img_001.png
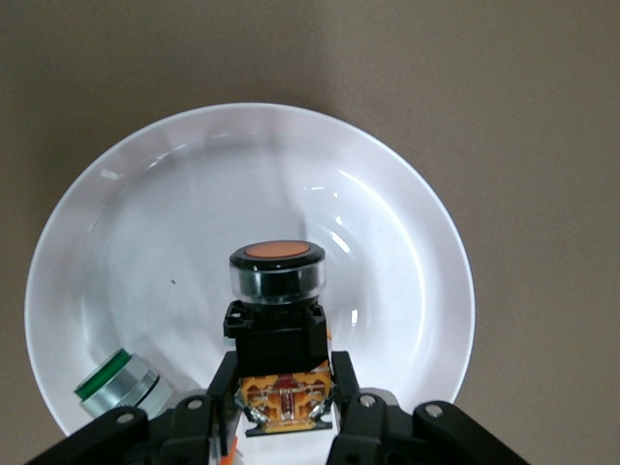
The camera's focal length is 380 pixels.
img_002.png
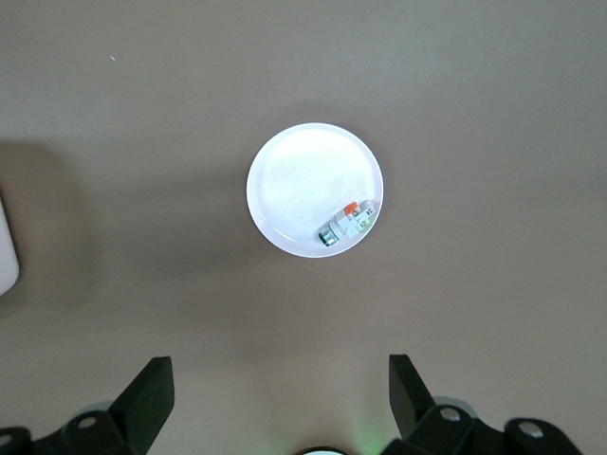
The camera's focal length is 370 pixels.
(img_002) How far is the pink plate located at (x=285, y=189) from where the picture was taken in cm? 50.9
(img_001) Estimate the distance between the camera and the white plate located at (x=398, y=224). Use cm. 16.4
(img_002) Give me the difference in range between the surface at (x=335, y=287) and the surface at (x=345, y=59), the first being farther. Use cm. 9.4
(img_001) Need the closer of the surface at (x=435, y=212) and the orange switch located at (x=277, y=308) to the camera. orange switch located at (x=277, y=308)
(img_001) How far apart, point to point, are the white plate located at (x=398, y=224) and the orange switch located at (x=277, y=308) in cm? 6.9
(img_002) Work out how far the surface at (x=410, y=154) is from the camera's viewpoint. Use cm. 49.5
